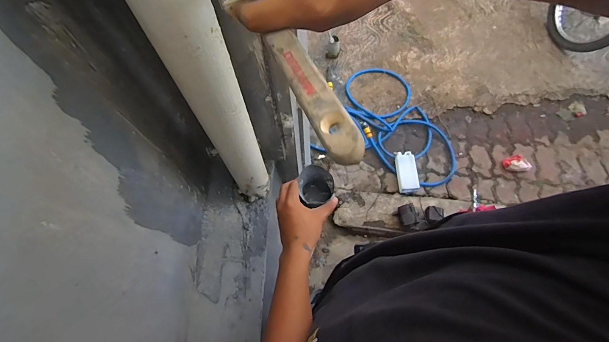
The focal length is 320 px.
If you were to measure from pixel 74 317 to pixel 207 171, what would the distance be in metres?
0.45

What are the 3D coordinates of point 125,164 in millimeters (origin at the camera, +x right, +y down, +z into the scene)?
(-243, -8, 439)

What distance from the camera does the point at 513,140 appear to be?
178.5 centimetres

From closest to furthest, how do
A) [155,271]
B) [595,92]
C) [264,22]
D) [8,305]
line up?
[264,22]
[8,305]
[155,271]
[595,92]

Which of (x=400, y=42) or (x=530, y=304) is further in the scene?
(x=400, y=42)

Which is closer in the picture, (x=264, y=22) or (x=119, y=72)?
(x=264, y=22)

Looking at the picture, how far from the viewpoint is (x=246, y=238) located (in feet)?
2.54

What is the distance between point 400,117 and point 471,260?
1.64m

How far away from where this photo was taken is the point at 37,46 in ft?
0.97

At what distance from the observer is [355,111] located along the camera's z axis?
6.055 ft

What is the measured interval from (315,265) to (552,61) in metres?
1.90

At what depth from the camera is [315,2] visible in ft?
0.65

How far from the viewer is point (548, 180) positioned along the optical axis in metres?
1.68

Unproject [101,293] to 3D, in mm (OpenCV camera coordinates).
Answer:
(-244, 147, 388)

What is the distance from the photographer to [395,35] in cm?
209.7

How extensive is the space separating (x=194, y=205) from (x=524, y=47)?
2.23 meters

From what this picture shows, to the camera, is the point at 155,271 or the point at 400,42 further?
the point at 400,42

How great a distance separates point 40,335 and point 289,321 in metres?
0.31

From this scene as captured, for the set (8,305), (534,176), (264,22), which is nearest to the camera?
(264,22)

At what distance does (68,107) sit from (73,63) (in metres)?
0.05

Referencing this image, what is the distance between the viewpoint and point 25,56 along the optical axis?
0.936 ft

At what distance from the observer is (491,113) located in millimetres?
1844

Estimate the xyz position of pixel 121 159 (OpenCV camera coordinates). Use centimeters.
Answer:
(-24.3, -1.5, 42.9)
